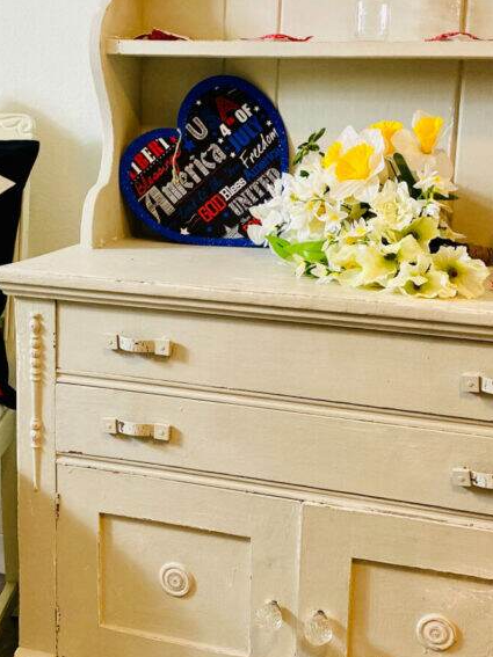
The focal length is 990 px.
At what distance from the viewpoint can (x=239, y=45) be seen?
5.22 ft

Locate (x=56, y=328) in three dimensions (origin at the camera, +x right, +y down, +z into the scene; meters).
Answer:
(-0.29, 0.00, 1.51)

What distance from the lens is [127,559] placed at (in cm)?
154

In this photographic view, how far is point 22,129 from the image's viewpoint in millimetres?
1871

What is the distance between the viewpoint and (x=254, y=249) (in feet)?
5.68

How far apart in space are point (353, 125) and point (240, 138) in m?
0.20

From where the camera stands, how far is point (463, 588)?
4.58 ft

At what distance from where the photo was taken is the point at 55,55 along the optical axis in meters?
1.94

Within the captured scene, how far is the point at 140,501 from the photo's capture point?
1.51 metres

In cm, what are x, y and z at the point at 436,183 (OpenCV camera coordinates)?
(28, -21, 146)

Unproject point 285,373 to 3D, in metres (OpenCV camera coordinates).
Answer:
(0.06, 0.06, 1.41)

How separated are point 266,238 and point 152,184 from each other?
0.96 ft

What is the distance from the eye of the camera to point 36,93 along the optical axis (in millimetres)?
1964

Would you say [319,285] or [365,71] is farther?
[365,71]

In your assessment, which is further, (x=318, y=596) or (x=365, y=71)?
(x=365, y=71)

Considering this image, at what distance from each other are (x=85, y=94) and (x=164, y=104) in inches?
7.4

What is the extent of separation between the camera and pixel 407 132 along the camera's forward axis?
1542 millimetres

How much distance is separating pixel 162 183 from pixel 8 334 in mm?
442

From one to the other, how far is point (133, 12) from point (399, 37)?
1.56 feet

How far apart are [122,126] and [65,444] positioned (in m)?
0.59

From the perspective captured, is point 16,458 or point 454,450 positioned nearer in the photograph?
point 454,450
